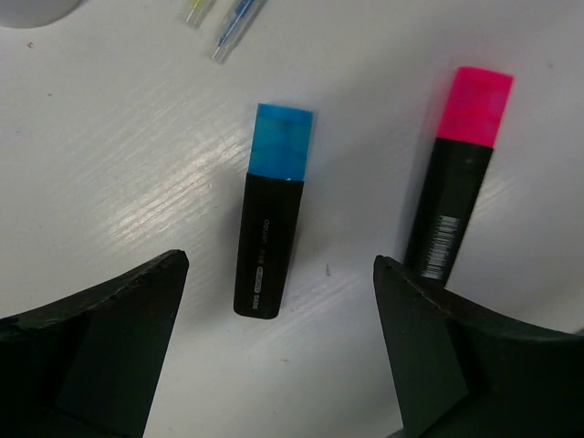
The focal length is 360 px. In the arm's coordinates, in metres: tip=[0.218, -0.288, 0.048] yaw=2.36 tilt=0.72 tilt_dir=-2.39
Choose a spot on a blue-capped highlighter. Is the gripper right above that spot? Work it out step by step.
Blue-capped highlighter: at (272, 214)
Where the gripper would land: (278, 248)
Error right in the picture ≈ -0.003 m
Error up in the picture ≈ 0.017 m
Picture right, in the arm's axes = (cos(yaw), sin(yaw)) = (cos(2.36), sin(2.36)) = (-0.710, 0.704)
Picture up, in the arm's axes = (-sin(yaw), cos(yaw)) = (-0.704, -0.710)
Move = error right × picture right + error up × picture up = -0.003 × (-0.710, 0.704) + 0.017 × (-0.704, -0.710) = (-0.010, -0.014) m
Goal = tip + move = (0.218, -0.288) + (-0.010, -0.014) = (0.208, -0.302) m
Length of the move = √((-0.010)² + (-0.014)²) = 0.017 m
Lined up (within 0.02 m)? 0.017 < 0.02, so yes
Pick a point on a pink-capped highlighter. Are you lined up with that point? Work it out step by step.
Pink-capped highlighter: at (461, 173)
Where the gripper would land: (278, 248)
Error right in the picture ≈ 0.084 m
Error up in the picture ≈ 0.036 m
Picture right, in the arm's axes = (cos(yaw), sin(yaw)) = (cos(2.36), sin(2.36)) = (-0.710, 0.704)
Picture up, in the arm's axes = (-sin(yaw), cos(yaw)) = (-0.704, -0.710)
Move = error right × picture right + error up × picture up = 0.084 × (-0.710, 0.704) + 0.036 × (-0.704, -0.710) = (-0.085, 0.034) m
Goal = tip + move = (0.218, -0.288) + (-0.085, 0.034) = (0.133, -0.254) m
Length of the move = √((-0.085)² + 0.034²) = 0.092 m
Lined up (within 0.02 m)? 0.092 ≥ 0.02, so no
